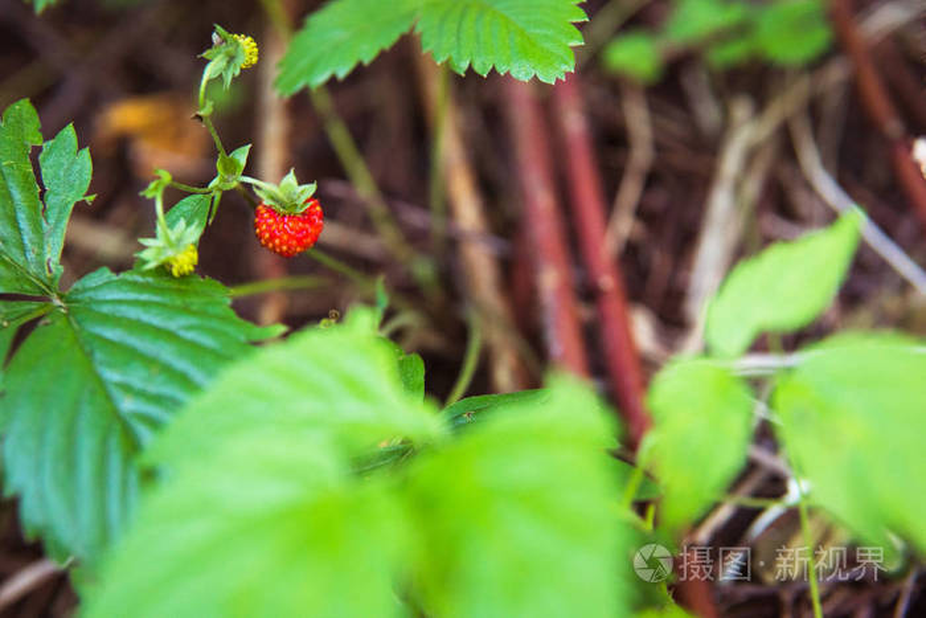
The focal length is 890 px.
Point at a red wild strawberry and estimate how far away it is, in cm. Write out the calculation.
Position in the image: (289, 228)
Edges: (254, 232), (323, 224)
Size in pixels = sqrt((323 - 254)^2 + (232 - 224)^2) = 69 px
Real size: about 1.2 cm
Distance from the camera = focal length * real size / size in pixels = 890 * 1.2 / 69 = 15.5 cm
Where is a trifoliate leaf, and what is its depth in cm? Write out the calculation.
Position in the image: (696, 436)
Edges: (680, 529), (707, 360)
Size in pixels = sqrt((707 - 680)^2 + (529 - 360)^2) = 171 px
Real size: about 2.4 cm
Distance from the camera = focal length * real size / size in pixels = 890 * 2.4 / 171 = 12.5 cm
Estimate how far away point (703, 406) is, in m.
0.12
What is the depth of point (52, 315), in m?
0.14
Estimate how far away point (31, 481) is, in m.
0.13
